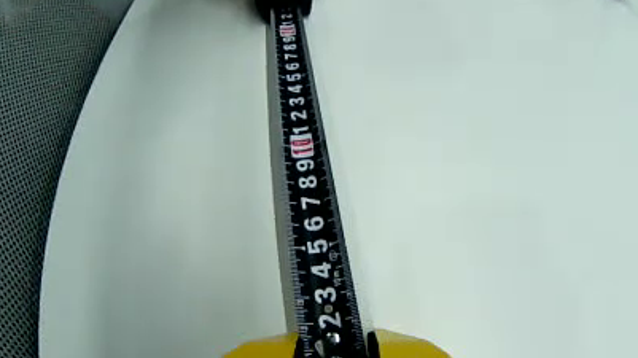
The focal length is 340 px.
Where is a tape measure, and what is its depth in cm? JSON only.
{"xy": [311, 245], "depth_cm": 13.9}
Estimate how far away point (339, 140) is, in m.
0.18
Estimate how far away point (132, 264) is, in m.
0.14
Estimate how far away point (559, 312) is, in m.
0.12
